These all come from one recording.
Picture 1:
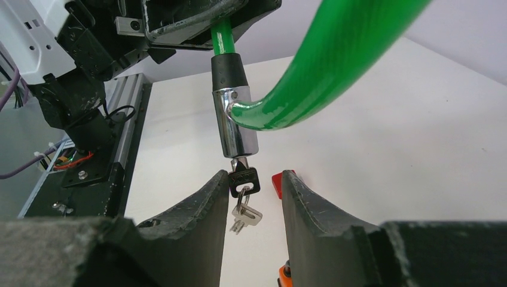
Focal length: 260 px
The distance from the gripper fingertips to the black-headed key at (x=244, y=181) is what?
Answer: 0.011 m.
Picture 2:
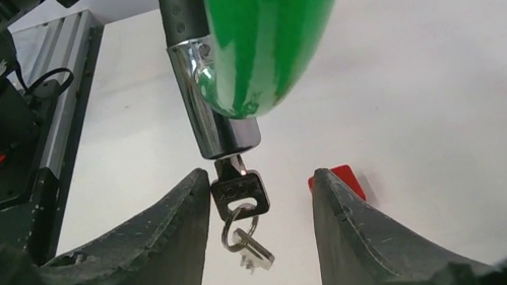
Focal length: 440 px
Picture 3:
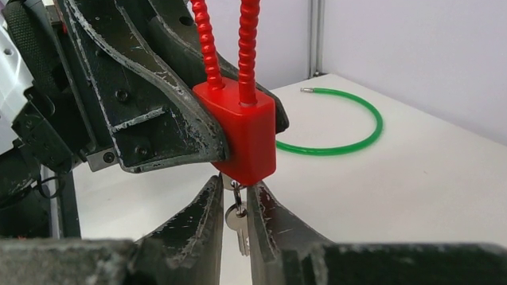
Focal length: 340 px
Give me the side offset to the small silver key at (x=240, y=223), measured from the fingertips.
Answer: 0.003 m right.
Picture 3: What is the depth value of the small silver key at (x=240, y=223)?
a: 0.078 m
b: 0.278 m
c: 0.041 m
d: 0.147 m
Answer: d
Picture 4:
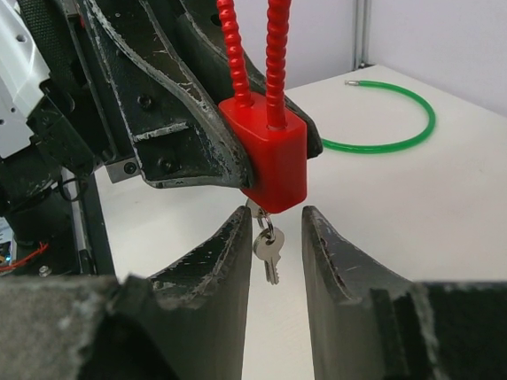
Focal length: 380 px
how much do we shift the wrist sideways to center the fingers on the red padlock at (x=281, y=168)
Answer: 0.002 m right.
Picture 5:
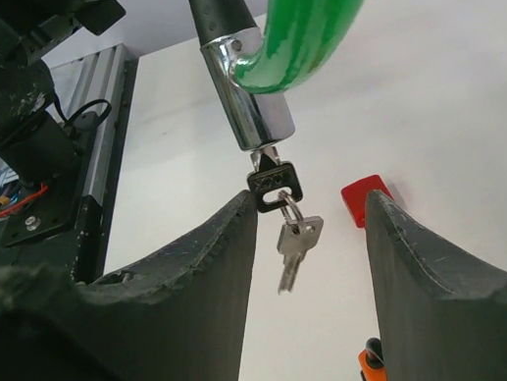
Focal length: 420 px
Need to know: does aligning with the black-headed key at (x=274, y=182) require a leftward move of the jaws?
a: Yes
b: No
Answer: a
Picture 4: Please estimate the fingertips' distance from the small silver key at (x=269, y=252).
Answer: 0.016 m.
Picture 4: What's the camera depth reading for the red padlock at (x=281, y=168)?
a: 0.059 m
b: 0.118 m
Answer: b
